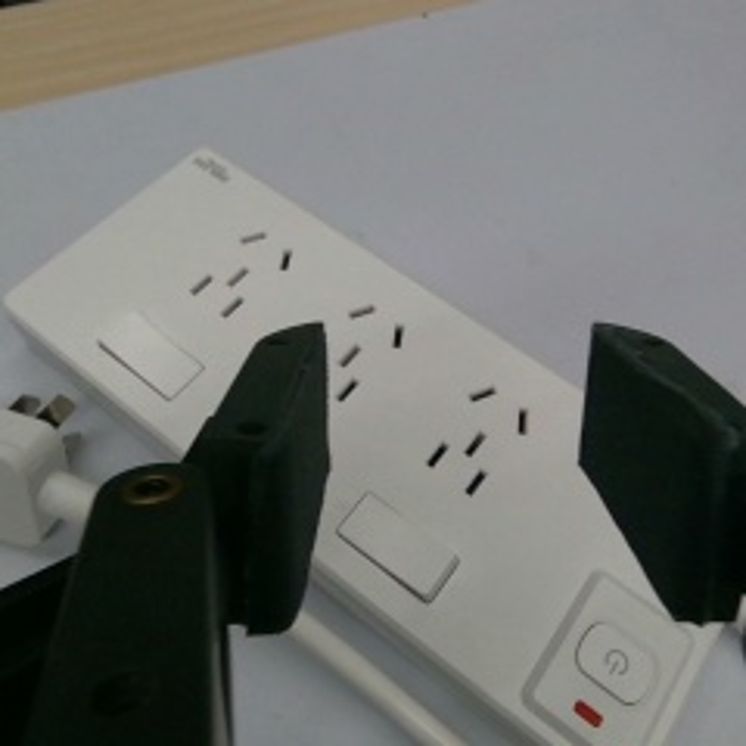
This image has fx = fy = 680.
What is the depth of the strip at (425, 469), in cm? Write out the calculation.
Real size ≈ 21.0 cm
Endpoints: (98, 228), (698, 671)
Size in the image = √((698 − 98)² + (671 − 228)²) = 746 px
Depth = focal length × real size / size in the image = 680 × 21.0 / 746 = 19.1 cm
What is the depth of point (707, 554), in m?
0.082
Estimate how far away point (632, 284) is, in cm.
24.6
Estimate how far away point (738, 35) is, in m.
0.322
